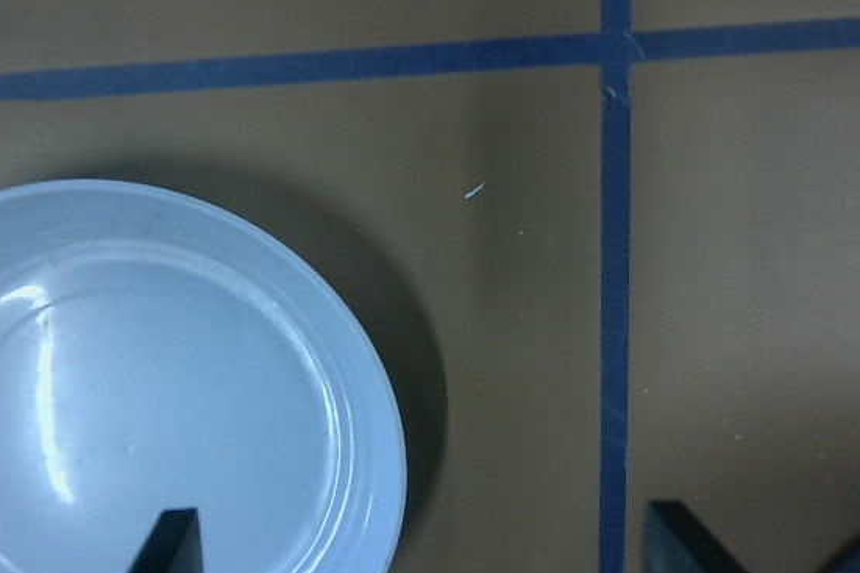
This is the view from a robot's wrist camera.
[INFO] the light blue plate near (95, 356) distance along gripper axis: 100 mm
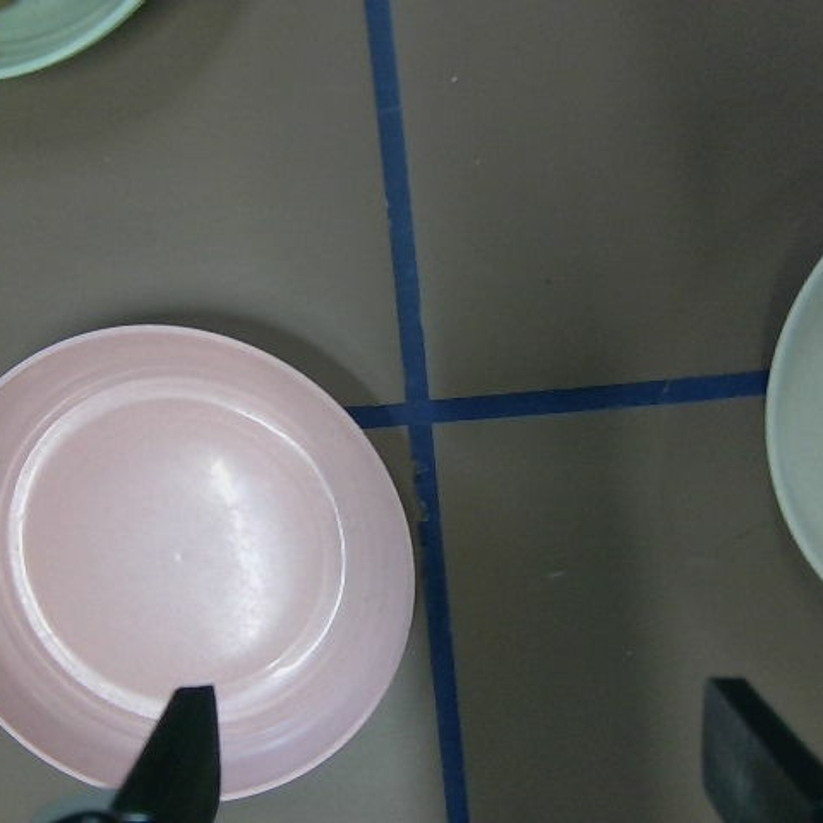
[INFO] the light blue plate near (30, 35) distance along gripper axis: 168 mm
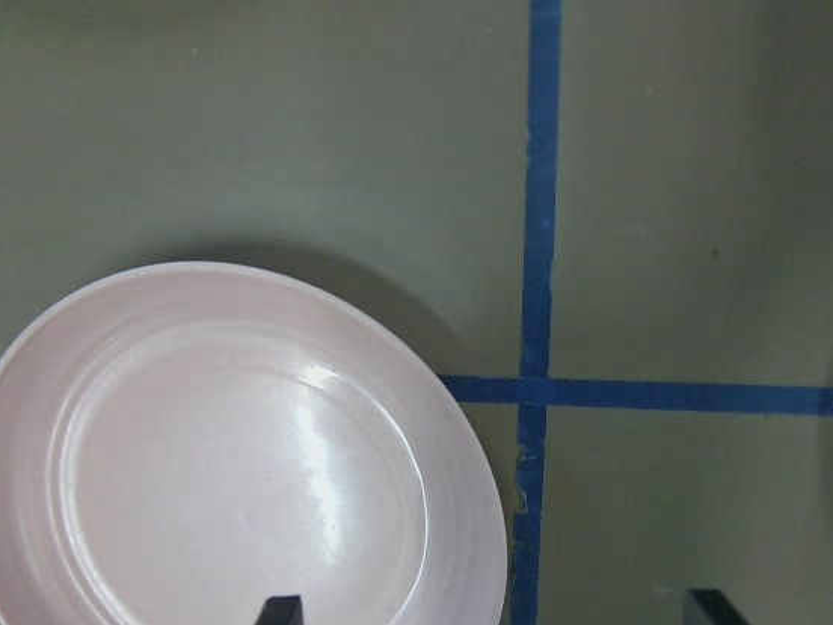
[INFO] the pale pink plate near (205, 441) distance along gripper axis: 105 mm
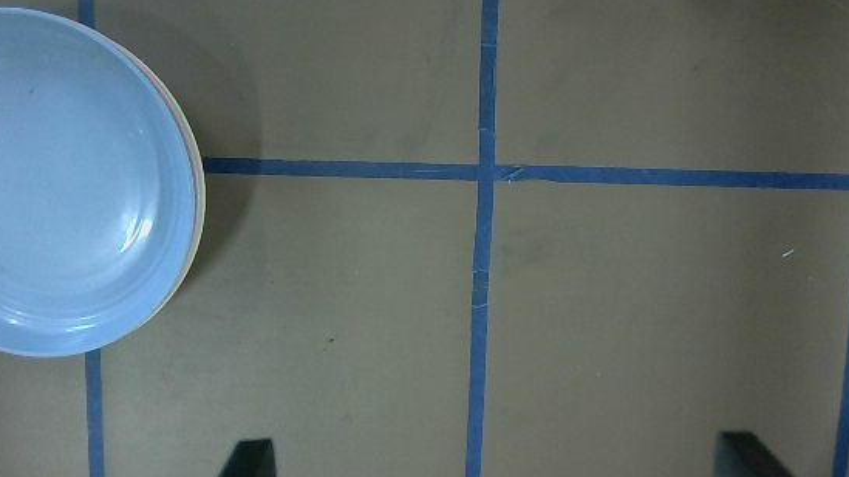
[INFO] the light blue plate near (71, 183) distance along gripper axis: 285 mm
